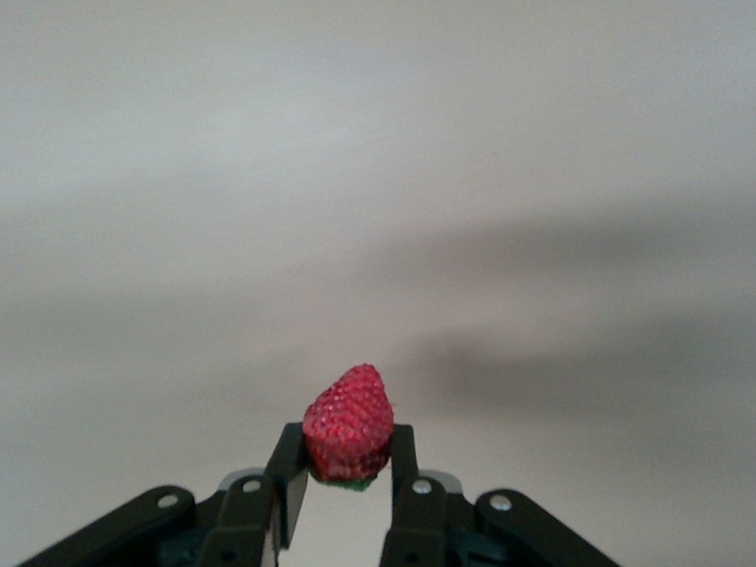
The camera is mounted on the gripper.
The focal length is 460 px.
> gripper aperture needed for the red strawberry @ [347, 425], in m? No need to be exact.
0.03
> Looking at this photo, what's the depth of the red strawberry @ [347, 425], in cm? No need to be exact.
14
